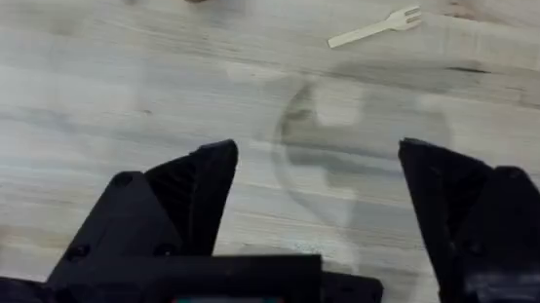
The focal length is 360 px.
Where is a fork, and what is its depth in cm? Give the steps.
Pixel: (375, 26)
Endpoints: (328, 44), (421, 13)
Size in pixels = √((421 - 328)² + (44 - 13)²) = 98 px
Physical size ≈ 11.4 cm
Distance = focal length × physical size / size in pixels = 360 × 11.4 / 98 = 41.9 cm
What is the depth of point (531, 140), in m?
0.429
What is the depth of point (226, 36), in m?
0.420
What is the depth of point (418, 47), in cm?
41.9
